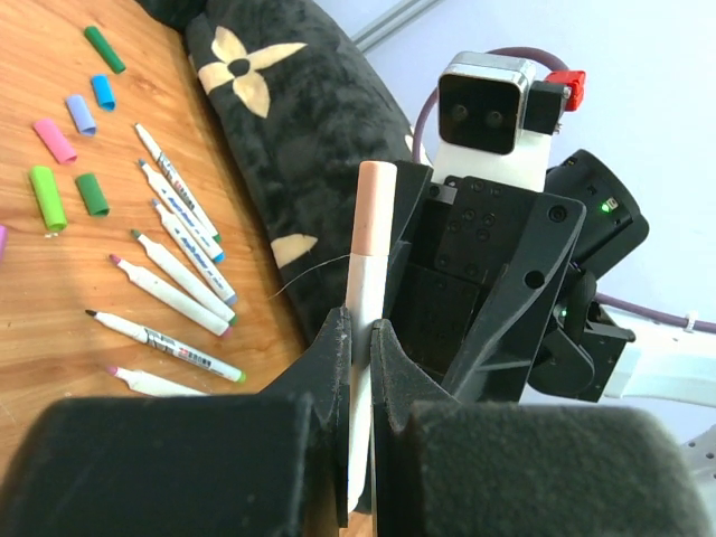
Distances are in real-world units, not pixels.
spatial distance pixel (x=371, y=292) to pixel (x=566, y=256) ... 4.1 in
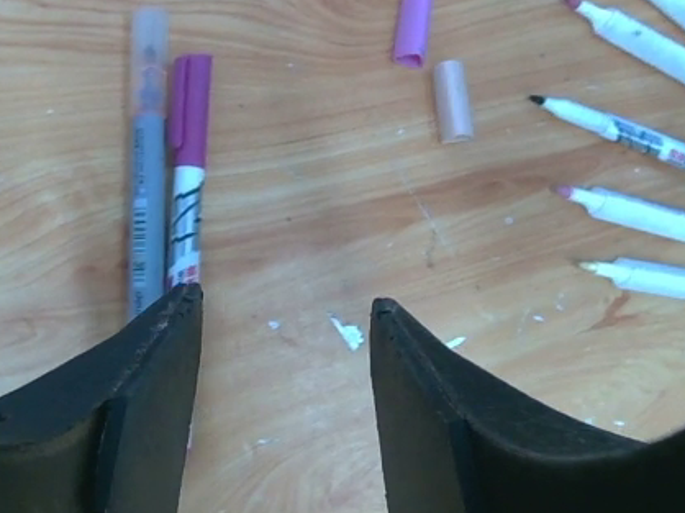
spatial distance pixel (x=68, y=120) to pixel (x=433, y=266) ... 5.6 in
